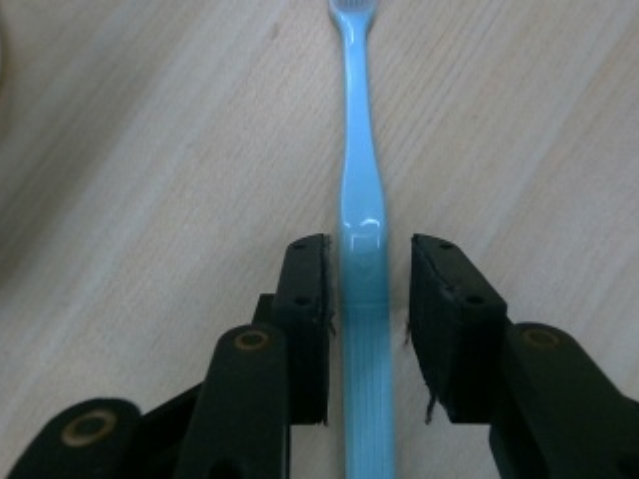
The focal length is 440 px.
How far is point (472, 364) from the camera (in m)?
0.07
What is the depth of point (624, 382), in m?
0.12
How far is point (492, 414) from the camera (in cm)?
7.2
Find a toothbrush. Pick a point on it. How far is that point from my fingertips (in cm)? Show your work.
Where the fingertips would meet: pixel (372, 268), depth ≈ 11.4 cm
Toothbrush: pixel (366, 344), depth ≈ 11.1 cm
Ahead = object depth - fingertip depth = 11.1 - 11.4 = -0.3 cm
Right of the fingertips ≈ -0.2 cm
Down from the fingertips ≈ 1.9 cm
Total distance = sqrt(ahead^2 + right^2 + down^2) = sqrt((-0.3)^2 + (-0.2)^2 + 1.9^2) = 1.9 cm
